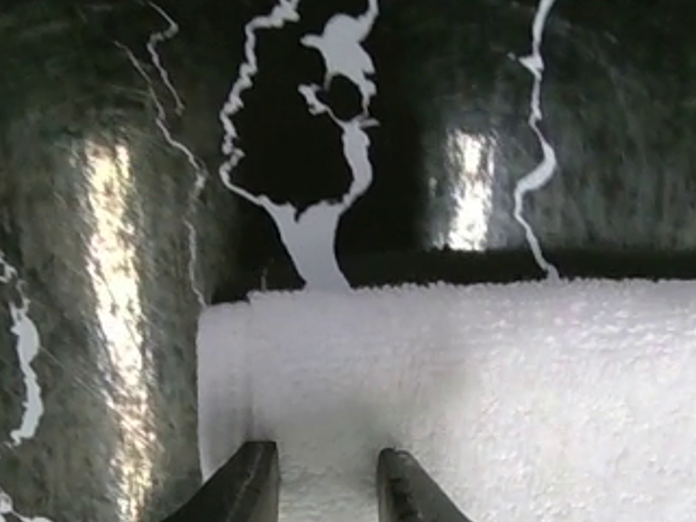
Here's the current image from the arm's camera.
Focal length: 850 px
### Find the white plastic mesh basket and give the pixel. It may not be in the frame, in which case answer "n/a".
n/a

